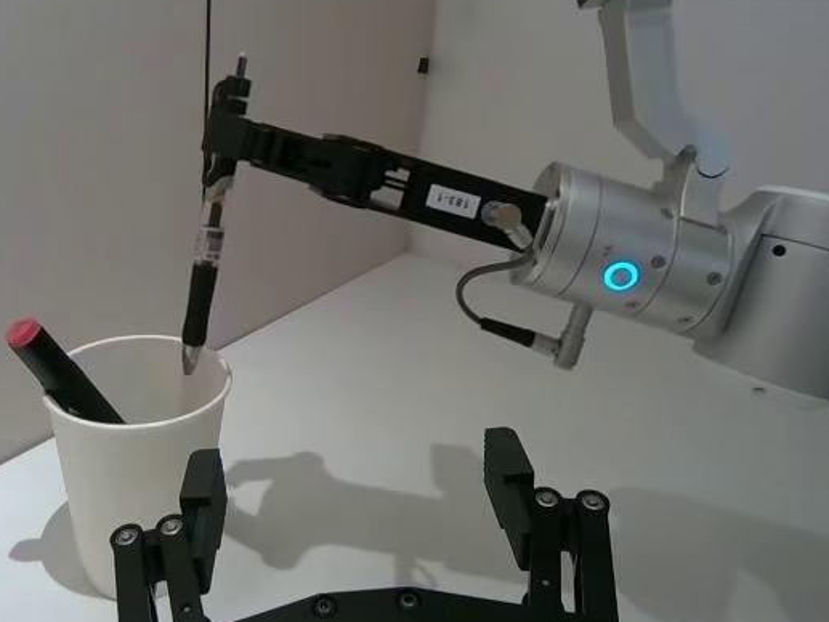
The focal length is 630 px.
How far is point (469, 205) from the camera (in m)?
0.262
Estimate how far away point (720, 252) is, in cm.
26.0
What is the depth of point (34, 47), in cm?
35.3
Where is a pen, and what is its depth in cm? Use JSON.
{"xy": [68, 387], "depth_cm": 28.3}
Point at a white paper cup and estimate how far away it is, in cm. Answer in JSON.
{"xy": [122, 468], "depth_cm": 27.6}
